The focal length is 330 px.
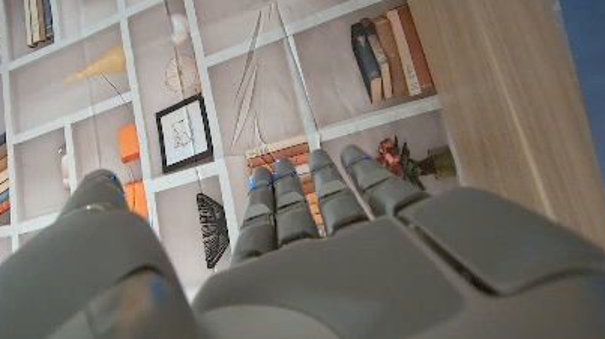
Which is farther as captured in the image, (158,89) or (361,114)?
(158,89)

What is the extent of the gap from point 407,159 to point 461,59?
14.8cm

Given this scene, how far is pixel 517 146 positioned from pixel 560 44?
4.41 inches

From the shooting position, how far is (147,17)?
23.24 inches

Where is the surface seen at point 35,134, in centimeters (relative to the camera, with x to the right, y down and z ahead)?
(-54.6, -6.6, 60.1)

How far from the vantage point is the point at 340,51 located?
537 millimetres

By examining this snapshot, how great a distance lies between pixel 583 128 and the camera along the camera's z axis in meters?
0.268

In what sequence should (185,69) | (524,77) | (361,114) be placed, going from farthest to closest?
(185,69)
(361,114)
(524,77)

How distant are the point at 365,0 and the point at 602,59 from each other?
38.9 centimetres

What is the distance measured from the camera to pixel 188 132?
55.4cm

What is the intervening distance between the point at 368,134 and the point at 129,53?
45.8 centimetres

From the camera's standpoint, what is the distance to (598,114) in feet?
0.719

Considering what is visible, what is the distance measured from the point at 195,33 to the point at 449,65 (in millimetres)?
405

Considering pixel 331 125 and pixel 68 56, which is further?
pixel 68 56

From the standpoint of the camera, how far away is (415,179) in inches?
20.18

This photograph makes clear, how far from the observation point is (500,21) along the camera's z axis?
32.3cm

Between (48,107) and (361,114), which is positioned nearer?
(361,114)

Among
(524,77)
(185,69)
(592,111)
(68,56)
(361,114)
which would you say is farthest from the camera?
(68,56)

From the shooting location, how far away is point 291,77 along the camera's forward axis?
54.1cm

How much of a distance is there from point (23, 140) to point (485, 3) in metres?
0.792

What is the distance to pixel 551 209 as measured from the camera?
334mm

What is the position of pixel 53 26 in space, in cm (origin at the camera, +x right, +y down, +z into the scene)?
(-53.1, -28.1, 62.6)

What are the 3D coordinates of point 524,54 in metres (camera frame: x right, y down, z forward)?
(0.177, -0.087, 0.305)
